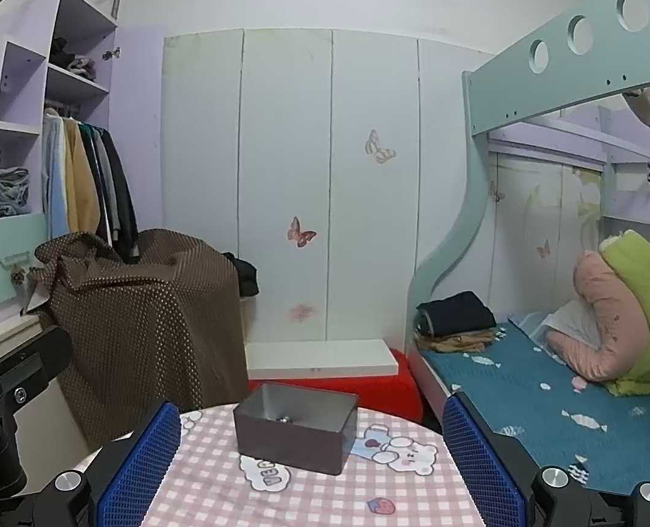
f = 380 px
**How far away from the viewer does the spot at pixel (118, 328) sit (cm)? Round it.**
About 89 centimetres from the camera.

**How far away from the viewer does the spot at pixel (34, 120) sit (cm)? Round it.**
About 93 centimetres from the camera.

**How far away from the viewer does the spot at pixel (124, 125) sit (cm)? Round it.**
About 145 centimetres from the camera.

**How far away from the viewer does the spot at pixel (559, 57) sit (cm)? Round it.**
About 85 centimetres from the camera.

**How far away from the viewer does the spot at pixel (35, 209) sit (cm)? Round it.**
About 99 centimetres from the camera.

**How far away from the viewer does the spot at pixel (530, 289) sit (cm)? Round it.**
About 176 centimetres from the camera.

